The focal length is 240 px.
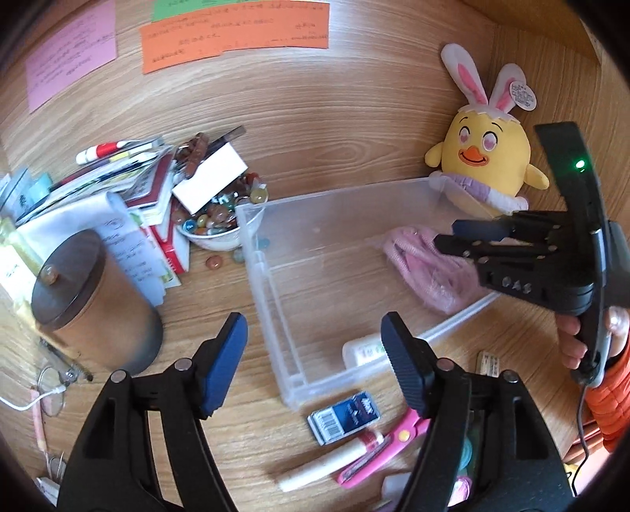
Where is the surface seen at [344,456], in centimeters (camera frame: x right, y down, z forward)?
(2.1, 14.2, 12.5)

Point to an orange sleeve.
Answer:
(607, 397)

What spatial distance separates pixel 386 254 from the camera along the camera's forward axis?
10.07 inches

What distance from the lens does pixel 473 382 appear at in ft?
0.205

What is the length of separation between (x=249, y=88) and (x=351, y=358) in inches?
11.22

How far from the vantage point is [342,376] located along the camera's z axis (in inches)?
4.47

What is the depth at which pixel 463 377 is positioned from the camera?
0.201 ft

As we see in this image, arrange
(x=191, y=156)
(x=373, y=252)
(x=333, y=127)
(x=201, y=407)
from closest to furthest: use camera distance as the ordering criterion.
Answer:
1. (x=201, y=407)
2. (x=191, y=156)
3. (x=373, y=252)
4. (x=333, y=127)

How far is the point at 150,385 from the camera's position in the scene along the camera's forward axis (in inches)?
2.50

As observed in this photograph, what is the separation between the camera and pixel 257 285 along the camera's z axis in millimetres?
150

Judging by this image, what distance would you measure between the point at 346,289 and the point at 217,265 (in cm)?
14.2

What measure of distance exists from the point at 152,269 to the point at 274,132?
212 millimetres

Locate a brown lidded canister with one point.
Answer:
(94, 299)

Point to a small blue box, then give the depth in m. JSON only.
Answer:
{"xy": [344, 417], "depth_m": 0.151}

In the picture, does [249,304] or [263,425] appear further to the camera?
[249,304]

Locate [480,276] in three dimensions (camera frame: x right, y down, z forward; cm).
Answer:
(10.3, 1.4, 12.5)

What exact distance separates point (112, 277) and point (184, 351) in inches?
3.83

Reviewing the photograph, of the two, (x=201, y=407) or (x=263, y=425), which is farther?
(x=263, y=425)

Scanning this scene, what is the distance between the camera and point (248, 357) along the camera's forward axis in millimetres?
191

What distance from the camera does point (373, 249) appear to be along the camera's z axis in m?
0.270
